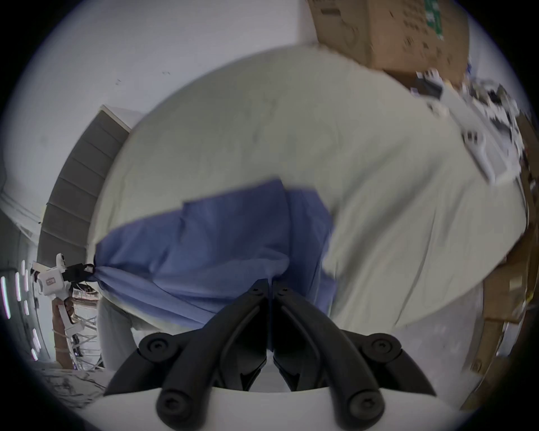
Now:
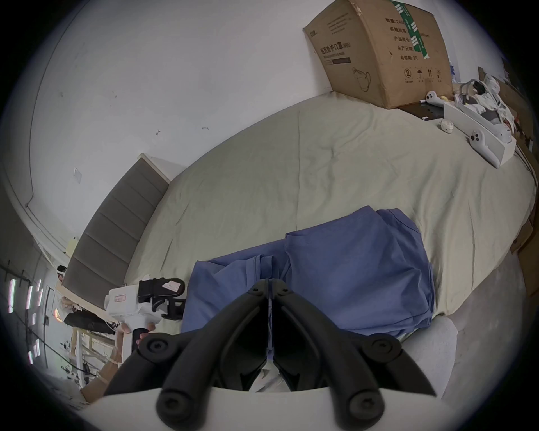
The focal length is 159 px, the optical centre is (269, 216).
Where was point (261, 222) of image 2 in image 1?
[178, 185]
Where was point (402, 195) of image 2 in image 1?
[336, 174]
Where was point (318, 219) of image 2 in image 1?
[224, 190]
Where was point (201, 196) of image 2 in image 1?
[145, 150]
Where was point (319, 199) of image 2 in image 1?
[234, 163]
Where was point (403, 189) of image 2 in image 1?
[342, 167]
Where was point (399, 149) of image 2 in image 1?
[361, 114]
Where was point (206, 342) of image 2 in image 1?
on the gripper
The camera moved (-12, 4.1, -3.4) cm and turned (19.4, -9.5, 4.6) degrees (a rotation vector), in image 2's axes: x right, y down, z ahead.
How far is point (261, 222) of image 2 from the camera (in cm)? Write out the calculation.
Match in image 1: (178, 185)
Lens distortion: too large to triangulate
Depth by eye ≈ 35.4 cm
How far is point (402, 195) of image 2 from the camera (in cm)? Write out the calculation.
Match in image 1: (336, 174)
Lens distortion: too large to triangulate
Depth by eye ≈ 22.4 cm
